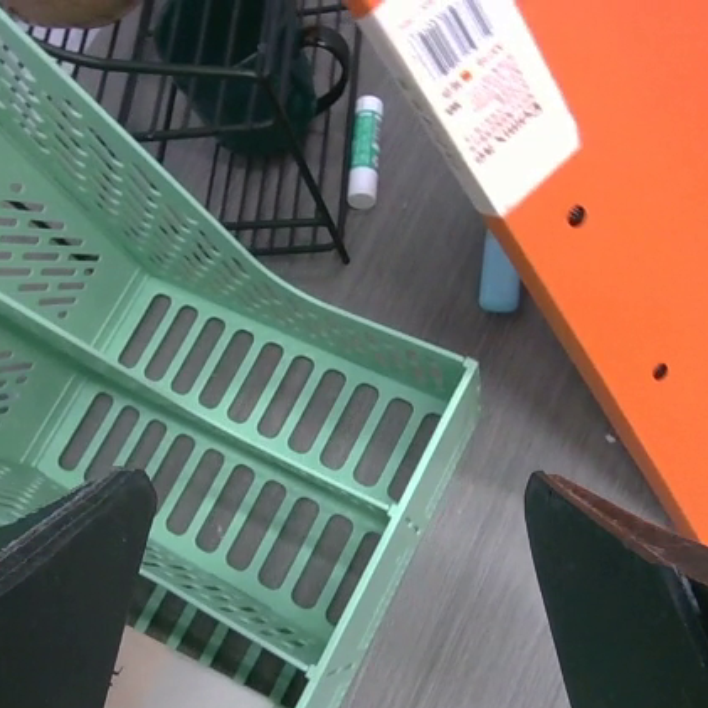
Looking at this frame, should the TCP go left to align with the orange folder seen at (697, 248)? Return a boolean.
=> False
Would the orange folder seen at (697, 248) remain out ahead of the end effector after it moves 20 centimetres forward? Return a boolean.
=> False
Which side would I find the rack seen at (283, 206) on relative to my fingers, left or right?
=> left
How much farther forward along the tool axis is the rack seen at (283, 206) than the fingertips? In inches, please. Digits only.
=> 12.9
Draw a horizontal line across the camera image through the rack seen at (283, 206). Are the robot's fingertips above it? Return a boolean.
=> False
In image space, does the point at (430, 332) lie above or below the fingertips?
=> Above
